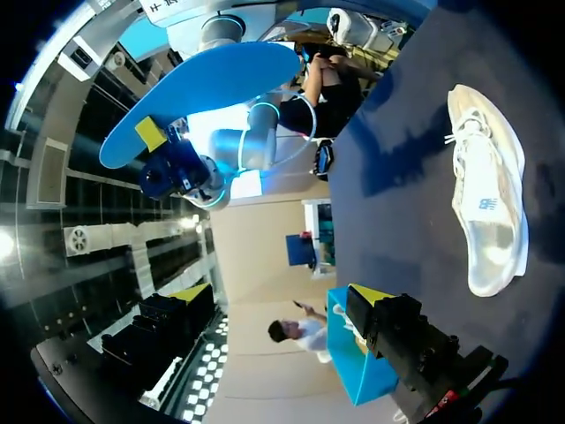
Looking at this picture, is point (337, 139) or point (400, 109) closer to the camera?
point (400, 109)

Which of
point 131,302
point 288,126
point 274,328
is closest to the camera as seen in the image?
point 288,126

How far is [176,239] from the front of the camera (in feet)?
18.801

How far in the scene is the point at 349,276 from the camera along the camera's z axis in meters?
0.783

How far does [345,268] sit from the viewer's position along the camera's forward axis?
82.6 centimetres

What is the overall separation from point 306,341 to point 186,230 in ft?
19.909

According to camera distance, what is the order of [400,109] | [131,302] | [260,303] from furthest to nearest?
1. [131,302]
2. [260,303]
3. [400,109]

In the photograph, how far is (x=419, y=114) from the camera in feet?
0.887

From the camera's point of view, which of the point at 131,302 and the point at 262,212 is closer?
the point at 262,212

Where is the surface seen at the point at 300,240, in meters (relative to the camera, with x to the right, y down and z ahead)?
(0.196, 0.243, 1.843)

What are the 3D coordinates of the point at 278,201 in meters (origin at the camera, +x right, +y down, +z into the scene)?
(-0.029, -0.178, 2.302)

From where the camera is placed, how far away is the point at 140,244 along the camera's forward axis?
3.999m

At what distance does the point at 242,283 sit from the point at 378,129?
2.483 meters

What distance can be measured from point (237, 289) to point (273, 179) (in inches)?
63.00

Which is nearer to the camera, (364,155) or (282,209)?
(364,155)

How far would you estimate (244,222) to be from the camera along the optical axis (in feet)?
7.611

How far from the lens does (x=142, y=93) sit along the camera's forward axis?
309.4 centimetres

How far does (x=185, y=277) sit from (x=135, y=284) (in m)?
2.104

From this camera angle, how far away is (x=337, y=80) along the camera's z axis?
90.9 centimetres

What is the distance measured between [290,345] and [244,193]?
2.079 meters

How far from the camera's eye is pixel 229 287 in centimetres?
247.5

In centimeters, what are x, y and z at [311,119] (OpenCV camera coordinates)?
(20.6, -65.8, 114.2)

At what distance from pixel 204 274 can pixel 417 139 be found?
7.545 m
